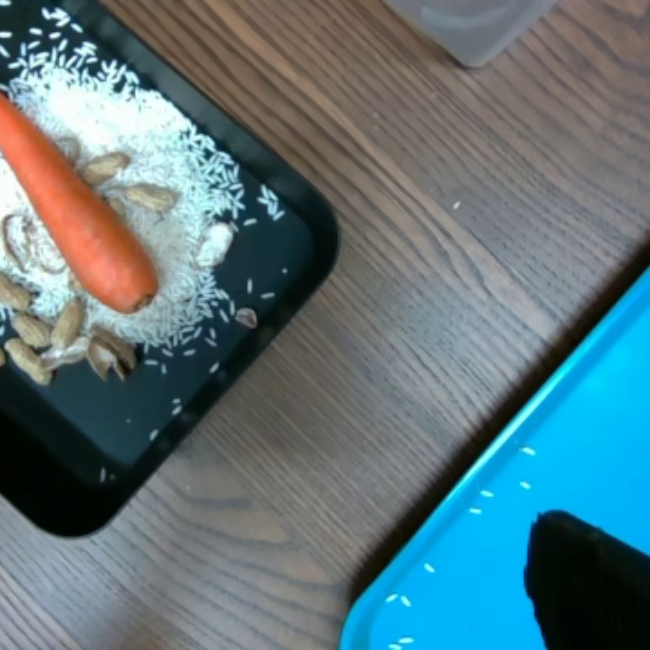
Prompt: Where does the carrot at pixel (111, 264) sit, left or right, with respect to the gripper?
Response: left

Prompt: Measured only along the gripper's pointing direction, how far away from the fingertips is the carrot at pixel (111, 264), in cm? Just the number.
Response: 15.3

